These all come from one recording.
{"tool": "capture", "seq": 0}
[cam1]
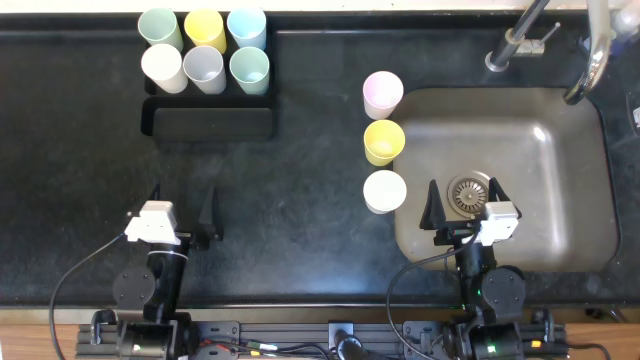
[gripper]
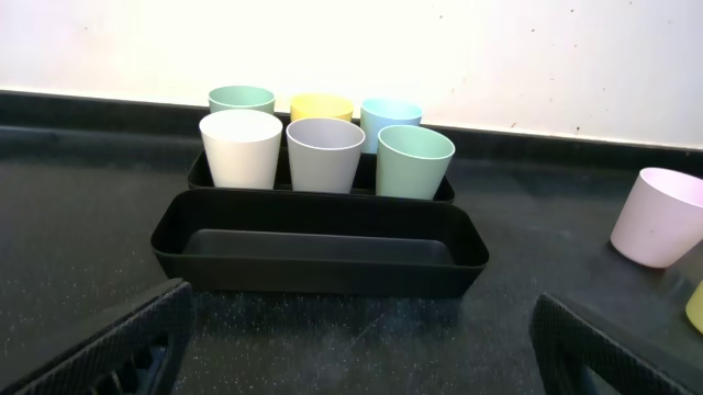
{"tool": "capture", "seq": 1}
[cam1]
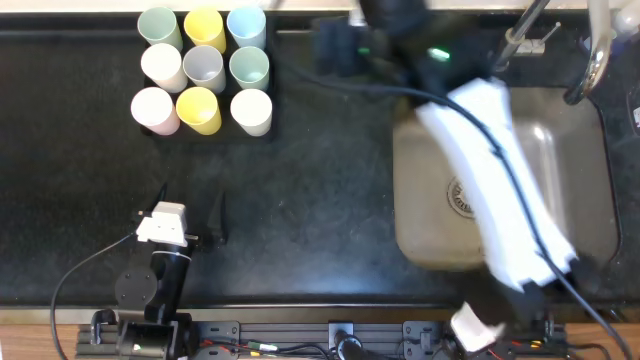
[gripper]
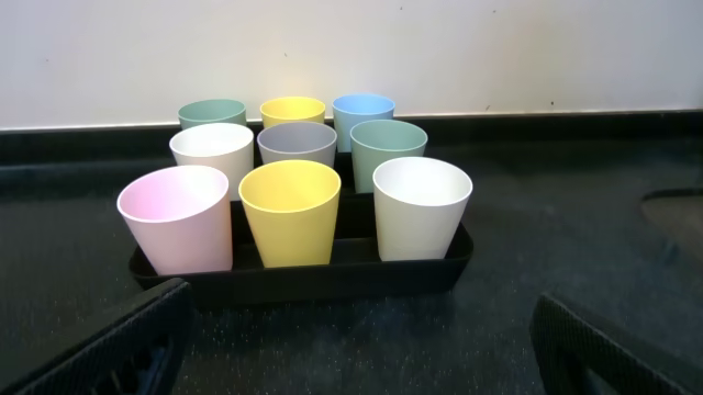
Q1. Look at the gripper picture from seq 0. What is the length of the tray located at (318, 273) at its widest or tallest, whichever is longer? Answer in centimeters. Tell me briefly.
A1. Around 26.4 centimetres long.

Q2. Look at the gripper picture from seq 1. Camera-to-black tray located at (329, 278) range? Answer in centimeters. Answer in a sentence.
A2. That's 27.4 centimetres.

